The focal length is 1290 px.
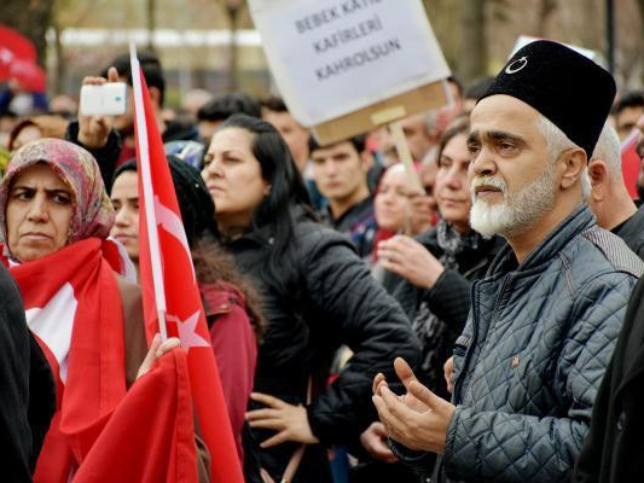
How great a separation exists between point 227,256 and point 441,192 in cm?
109

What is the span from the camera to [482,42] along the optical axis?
18887 millimetres

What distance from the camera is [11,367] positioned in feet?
9.75

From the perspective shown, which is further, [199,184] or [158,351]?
[199,184]

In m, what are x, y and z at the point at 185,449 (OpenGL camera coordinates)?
(-0.40, -0.61, -3.79)

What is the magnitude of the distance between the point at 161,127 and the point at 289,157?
2.65m

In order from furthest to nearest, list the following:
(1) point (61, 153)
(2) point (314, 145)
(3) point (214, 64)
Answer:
(3) point (214, 64) > (2) point (314, 145) > (1) point (61, 153)

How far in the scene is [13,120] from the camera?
46.8 feet

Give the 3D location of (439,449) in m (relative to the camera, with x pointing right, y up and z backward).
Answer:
(0.32, -0.56, -3.48)

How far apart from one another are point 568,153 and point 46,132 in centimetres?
437

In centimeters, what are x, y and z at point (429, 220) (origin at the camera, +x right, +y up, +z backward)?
(62, 12, -740)

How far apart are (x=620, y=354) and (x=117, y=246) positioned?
7.81 ft

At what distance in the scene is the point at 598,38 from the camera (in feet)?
106

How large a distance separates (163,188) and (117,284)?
43 cm

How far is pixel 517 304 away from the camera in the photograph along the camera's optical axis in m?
3.54

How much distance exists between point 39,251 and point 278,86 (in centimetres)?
212

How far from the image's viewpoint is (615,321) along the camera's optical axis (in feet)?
10.8

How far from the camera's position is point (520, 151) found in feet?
12.0

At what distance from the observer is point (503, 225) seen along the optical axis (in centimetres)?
365

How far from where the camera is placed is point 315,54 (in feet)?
20.7

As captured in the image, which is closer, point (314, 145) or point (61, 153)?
point (61, 153)

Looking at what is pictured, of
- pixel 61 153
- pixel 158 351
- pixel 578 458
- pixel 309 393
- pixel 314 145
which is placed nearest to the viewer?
pixel 578 458

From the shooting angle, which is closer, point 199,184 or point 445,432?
point 445,432
